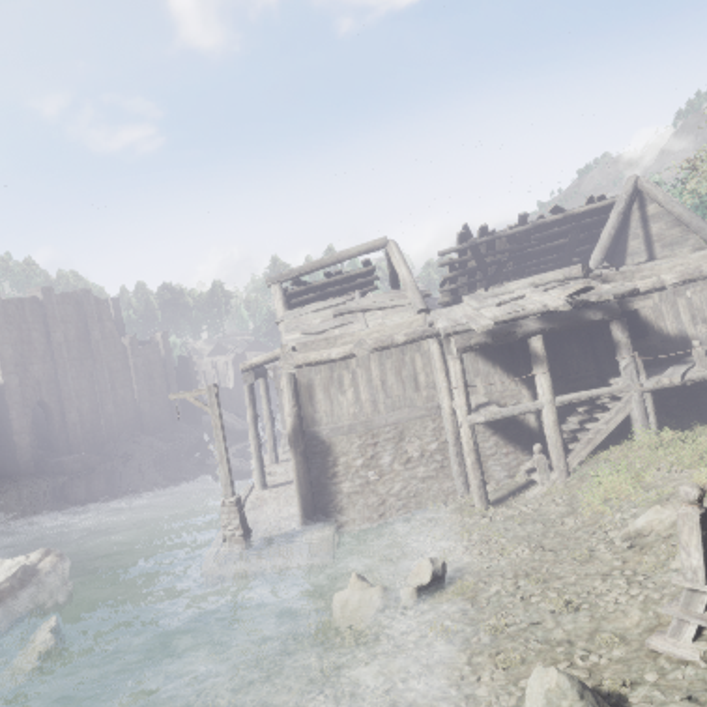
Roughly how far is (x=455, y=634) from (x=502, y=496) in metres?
8.43

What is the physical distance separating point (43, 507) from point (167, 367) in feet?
82.8

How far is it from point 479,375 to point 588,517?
250 inches

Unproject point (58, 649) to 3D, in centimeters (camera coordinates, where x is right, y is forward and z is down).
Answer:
(-706, 1318, 713)

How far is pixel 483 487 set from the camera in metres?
17.6

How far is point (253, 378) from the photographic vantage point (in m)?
24.6

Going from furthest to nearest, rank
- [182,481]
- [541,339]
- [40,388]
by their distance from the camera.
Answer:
[40,388]
[182,481]
[541,339]

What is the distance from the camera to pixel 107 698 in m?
11.1

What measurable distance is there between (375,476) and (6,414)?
93.3ft

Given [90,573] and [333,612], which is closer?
[333,612]

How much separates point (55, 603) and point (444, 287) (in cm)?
1926

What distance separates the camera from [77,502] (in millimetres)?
31826

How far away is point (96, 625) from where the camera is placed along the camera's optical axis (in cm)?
1511

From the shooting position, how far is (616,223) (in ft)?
75.7

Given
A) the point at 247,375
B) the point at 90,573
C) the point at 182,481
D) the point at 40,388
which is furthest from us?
the point at 40,388

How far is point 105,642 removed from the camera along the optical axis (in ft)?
45.5

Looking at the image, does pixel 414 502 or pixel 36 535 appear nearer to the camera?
pixel 414 502

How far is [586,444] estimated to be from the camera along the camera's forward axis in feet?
57.7

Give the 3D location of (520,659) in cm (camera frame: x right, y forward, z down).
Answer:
(244, 903, 458)

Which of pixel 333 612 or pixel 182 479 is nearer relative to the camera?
pixel 333 612

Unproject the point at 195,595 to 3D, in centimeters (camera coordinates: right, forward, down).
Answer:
(-452, 1620, 692)

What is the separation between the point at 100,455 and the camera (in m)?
43.8

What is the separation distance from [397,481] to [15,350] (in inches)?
1204
